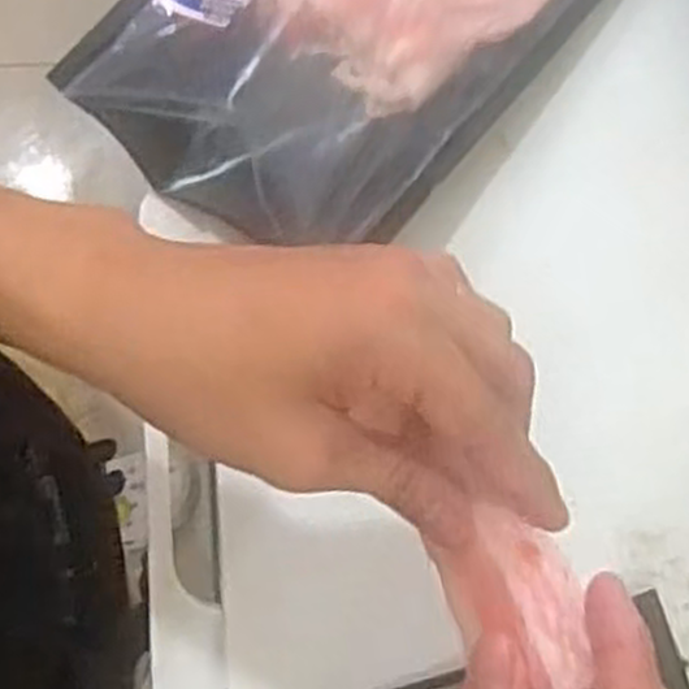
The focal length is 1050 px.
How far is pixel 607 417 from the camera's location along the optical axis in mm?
533

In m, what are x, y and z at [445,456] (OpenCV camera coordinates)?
(0.032, 0.034, 0.339)

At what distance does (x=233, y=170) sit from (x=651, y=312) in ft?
0.74

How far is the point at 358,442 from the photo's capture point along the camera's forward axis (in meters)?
0.33

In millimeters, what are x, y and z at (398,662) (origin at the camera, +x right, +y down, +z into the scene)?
(25, 142, 513)

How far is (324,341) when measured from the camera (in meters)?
0.30

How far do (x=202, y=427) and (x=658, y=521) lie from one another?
0.29 meters

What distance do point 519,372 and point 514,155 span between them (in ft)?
0.74

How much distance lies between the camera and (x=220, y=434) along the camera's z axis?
31.8 cm

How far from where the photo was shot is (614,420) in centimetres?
53.3

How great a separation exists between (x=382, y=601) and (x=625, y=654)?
0.22m

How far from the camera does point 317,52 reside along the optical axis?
529mm

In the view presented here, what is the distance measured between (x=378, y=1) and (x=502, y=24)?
0.07 metres

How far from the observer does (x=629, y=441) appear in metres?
0.53

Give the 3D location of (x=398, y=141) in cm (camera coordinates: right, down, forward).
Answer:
(2.8, -10.3, 52.1)

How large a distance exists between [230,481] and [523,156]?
0.719ft

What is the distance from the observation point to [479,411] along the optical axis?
1.046 ft

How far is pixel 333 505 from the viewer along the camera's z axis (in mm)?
524
